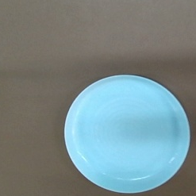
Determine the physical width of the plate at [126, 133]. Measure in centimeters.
18.8
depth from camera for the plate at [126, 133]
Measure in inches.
18.4
